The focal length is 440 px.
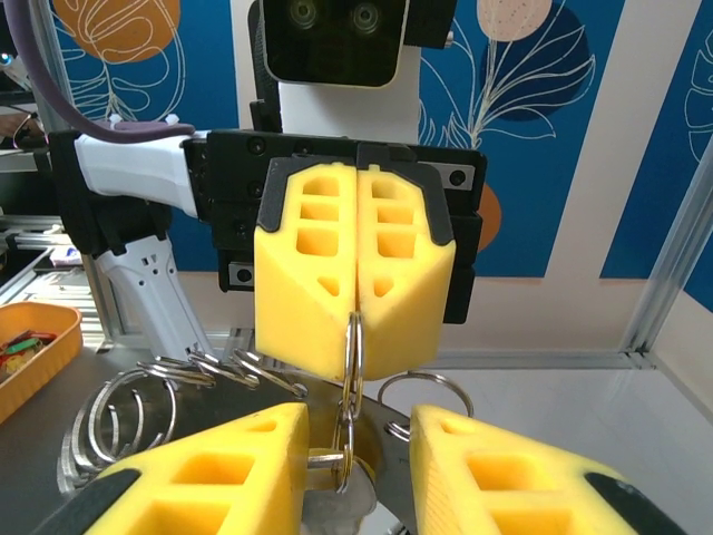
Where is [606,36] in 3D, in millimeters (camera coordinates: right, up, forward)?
(357, 327, 613)

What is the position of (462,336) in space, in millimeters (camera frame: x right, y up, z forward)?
(216, -136, 871)

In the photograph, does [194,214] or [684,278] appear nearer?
[194,214]

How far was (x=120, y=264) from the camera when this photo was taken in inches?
16.93

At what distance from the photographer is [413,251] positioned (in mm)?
109

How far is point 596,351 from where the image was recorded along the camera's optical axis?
2.878ft

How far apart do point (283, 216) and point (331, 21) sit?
65mm

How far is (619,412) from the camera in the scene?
70.0 centimetres

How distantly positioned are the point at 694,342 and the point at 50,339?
1.131 metres

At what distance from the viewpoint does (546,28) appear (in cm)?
60.4

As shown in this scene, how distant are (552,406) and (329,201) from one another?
0.716 metres

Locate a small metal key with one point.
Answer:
(339, 507)

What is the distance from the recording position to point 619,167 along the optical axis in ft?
2.333

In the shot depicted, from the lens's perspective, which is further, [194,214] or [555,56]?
[555,56]

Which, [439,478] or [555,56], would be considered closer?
[439,478]

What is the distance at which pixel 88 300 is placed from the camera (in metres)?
0.881

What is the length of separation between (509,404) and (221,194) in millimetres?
674

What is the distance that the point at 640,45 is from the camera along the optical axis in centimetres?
62.0
